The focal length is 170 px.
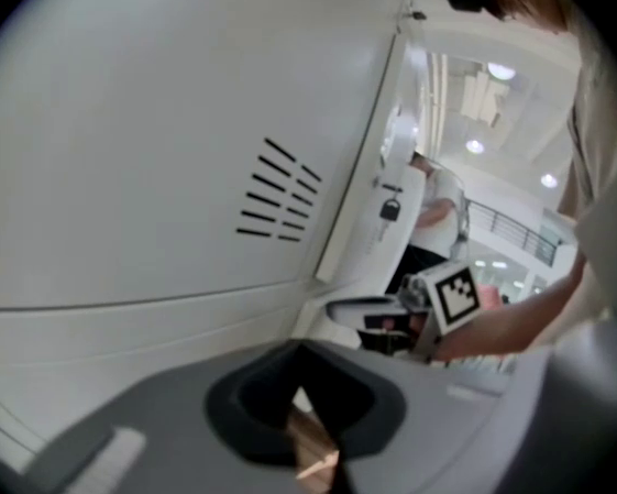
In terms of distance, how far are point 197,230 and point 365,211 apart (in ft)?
0.647

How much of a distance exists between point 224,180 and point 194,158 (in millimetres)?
19

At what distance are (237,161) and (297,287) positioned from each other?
13.8 cm

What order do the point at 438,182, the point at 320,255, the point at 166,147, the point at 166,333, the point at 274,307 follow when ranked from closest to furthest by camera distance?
the point at 166,147 < the point at 166,333 < the point at 274,307 < the point at 320,255 < the point at 438,182

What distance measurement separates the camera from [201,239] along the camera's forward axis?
0.077 metres

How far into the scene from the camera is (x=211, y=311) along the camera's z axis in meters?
0.097

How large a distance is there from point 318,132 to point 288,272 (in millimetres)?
122

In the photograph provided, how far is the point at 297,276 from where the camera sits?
0.555 ft

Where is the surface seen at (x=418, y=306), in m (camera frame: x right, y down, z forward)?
(0.134, 0.070, 0.174)

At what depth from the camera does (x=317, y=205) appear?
0.490 feet

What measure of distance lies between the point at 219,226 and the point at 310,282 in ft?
0.453

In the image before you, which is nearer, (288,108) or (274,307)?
(288,108)

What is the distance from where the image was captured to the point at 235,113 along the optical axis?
6.5cm

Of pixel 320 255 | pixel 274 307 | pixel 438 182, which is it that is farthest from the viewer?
pixel 438 182

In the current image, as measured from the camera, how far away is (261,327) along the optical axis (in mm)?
150

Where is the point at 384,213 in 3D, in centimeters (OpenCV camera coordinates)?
(8.9, -3.9, 18.5)

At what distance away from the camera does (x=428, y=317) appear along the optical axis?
15.4cm

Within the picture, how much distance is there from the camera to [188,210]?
67 millimetres

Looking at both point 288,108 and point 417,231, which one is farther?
point 417,231

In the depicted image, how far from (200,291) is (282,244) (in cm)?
6.9

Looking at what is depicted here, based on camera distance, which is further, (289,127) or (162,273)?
(289,127)

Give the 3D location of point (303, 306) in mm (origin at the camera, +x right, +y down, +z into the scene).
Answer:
(-7, 78, 208)

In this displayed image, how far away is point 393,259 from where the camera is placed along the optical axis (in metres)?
0.460
